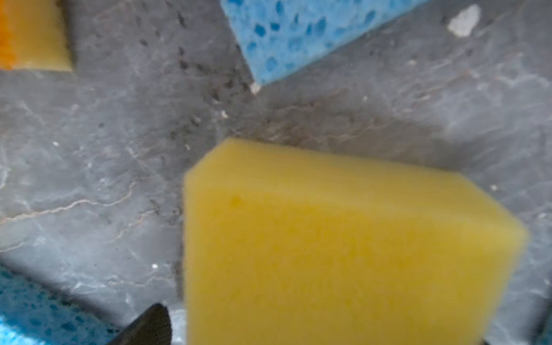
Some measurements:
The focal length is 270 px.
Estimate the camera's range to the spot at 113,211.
10.0 cm

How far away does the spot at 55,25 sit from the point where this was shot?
7.8 cm

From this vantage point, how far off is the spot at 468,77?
6.7 cm

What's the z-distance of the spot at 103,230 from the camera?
10.4 cm

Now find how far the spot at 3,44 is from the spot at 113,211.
5.2 cm

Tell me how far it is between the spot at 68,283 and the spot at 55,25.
8.9 cm

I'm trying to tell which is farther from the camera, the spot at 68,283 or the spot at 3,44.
The spot at 68,283

